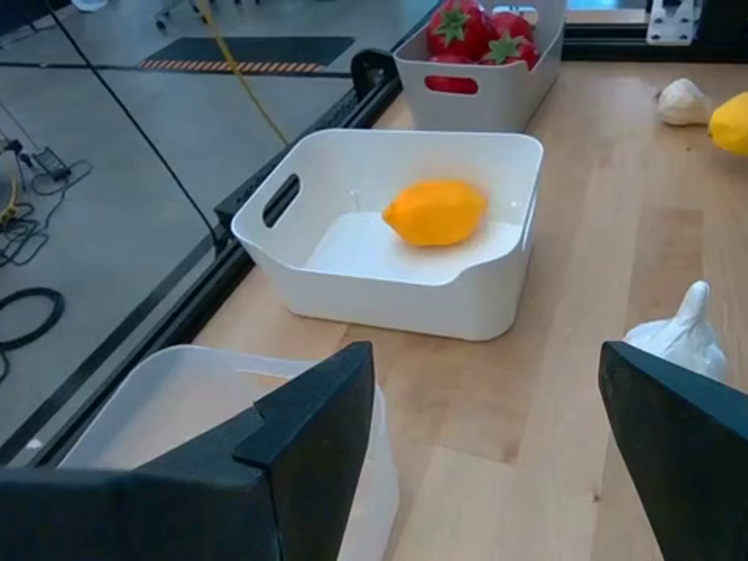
**Compared with the jaws, is the white basket at <334, 243> on the left or the right?**
Left.

**What advance is still needed to bring the fingertips level with the white basket at <334, 243>?**
~32.1 centimetres.

